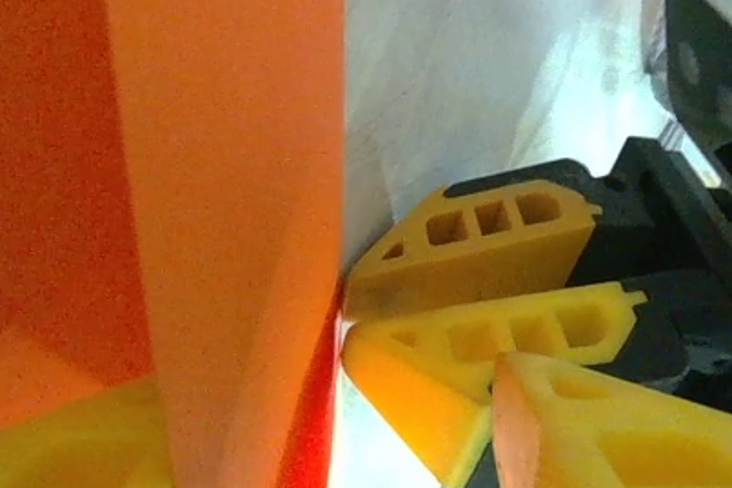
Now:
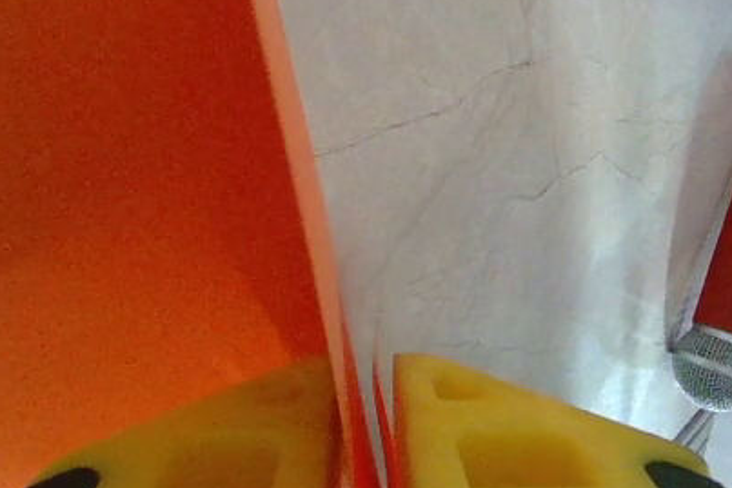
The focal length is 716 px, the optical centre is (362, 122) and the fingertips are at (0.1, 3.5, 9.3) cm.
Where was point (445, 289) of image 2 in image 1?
[382, 134]
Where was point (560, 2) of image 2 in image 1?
out of view
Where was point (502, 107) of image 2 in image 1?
out of view
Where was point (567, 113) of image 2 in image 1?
out of view
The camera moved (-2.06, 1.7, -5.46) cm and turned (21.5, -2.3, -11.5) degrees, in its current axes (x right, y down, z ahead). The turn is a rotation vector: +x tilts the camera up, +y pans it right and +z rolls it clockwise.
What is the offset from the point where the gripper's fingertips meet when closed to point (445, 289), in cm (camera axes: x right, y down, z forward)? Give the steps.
In image 1: (382, 134)
Lens distortion: small
Corrected for the turn = (382, 134) rotated by (-21.5, 2.3, 11.5) degrees = (382, 424)
Parallax in y = 424 − 289 = 135 px
Pixels from centre = 424 − 122 = 302 px
Depth = (focal length × move down − pixels from centre × move ahead) / parallax = (716 × 1.7 − 302 × (-5.46)) / 135 = (1217.2 − (-1648.92)) / 135 = 2866.12 / 135 = 21.2 cm
Right of the camera = (x − centre x) × depth / focal length = (445 − 362) × 21.2 / 716 = 2.5 cm
Down from the camera = (y − centre y) × depth / focal length = (289 − 122) × 21.2 / 716 = 4.9 cm
From the fingertips = (right, down, depth) − fingertips = (2.5, 4.9, 21.2) − (0.1, 3.5, 9.3) = (2.4, 1.4, 11.9) cm
Would the fingertips close on that exact spot? no
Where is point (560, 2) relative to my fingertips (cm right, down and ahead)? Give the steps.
In image 1: out of view, so can't triangulate
Depth ≈ 22.2 cm
Right of the camera = (x − centre x) × depth / focal length = (560 − 362) × 22.2 / 716 = 6.1 cm
Down from the camera = (y − centre y) × depth / focal length = (2 − 122) × 22.2 / 716 = -3.7 cm
From the fingertips = (right, down, depth) − fingertips = (6.1, -3.7, 22.2) − (0.1, 3.5, 9.3) = (6.0, -7.2, 12.9) cm
Would the fingertips close on that exact spot? no
